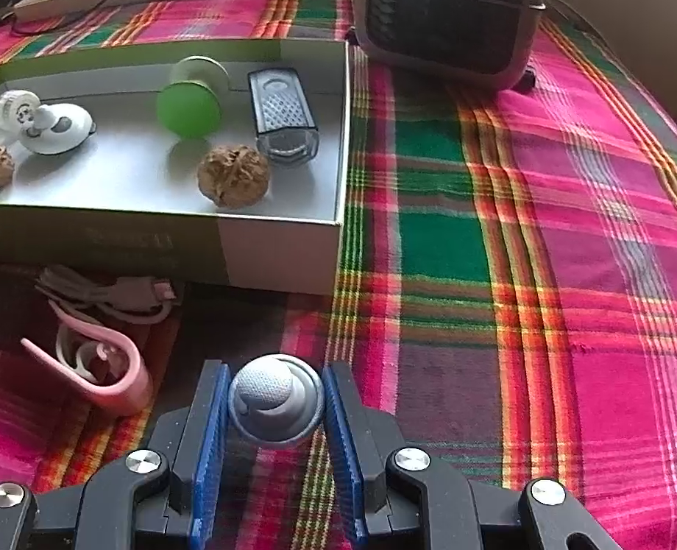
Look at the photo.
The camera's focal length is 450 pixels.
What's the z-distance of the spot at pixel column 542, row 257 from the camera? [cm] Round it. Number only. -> 18
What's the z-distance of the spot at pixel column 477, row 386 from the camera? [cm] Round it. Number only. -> 14
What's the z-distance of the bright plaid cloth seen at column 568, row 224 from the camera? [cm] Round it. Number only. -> 19
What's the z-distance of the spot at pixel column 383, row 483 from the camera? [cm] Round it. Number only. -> 8
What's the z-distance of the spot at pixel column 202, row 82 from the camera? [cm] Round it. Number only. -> 21
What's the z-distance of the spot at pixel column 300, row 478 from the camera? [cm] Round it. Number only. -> 12
